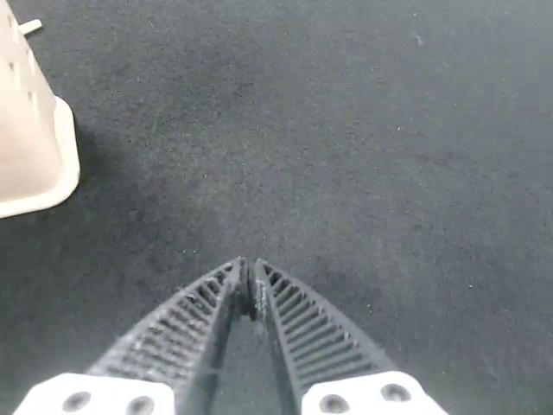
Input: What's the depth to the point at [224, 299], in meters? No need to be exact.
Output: Around 0.11 meters.
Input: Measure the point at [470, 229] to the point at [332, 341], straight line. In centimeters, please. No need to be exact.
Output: Around 14 centimeters.
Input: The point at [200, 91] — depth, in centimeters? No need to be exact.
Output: Around 23 centimeters.
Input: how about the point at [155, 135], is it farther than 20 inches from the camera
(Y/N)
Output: N.
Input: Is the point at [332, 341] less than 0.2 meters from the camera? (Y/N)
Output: Y.
